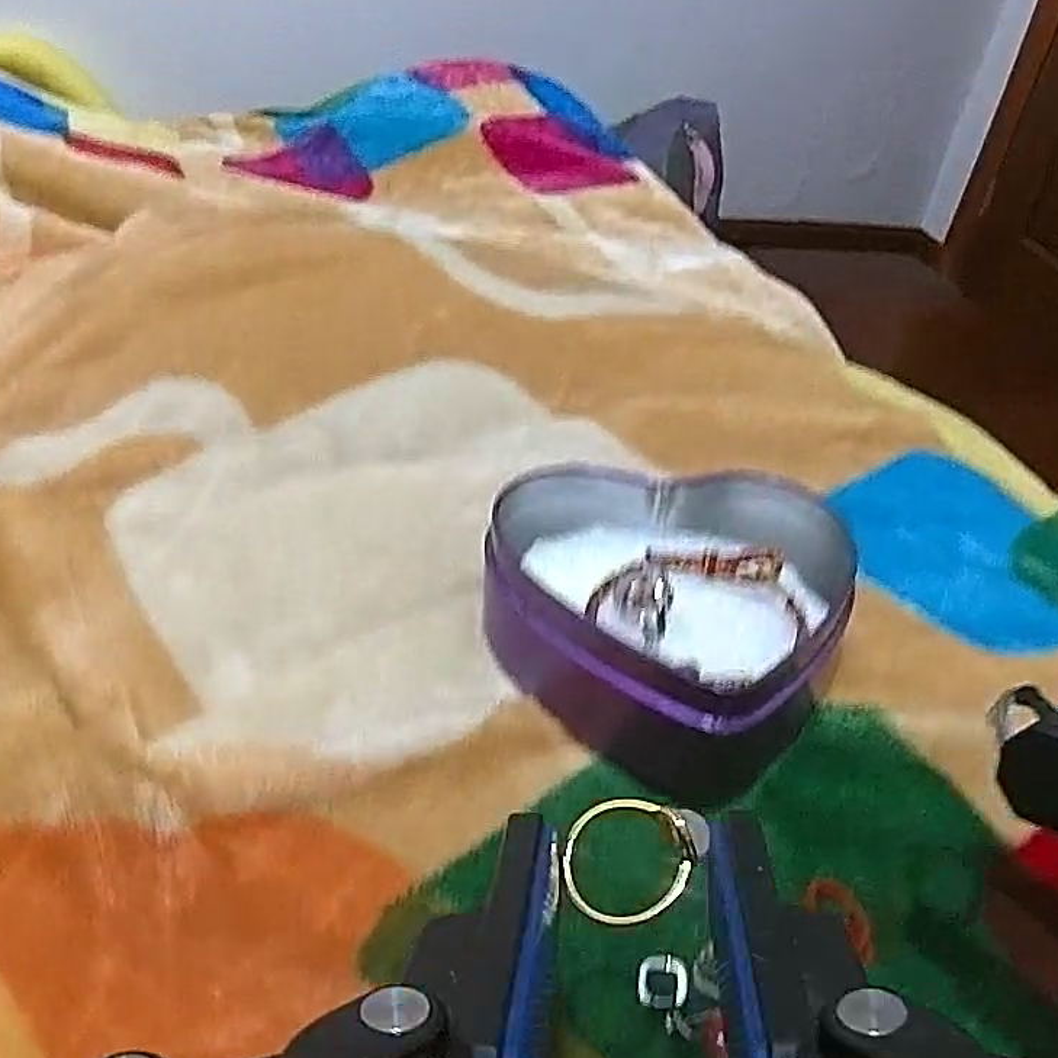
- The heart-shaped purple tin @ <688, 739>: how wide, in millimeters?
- 89 mm
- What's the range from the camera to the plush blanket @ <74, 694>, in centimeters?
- 19.8 cm
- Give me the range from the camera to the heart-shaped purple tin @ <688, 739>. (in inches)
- 7.8 in
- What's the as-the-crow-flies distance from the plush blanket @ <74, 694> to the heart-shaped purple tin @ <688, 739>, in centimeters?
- 15.7 cm
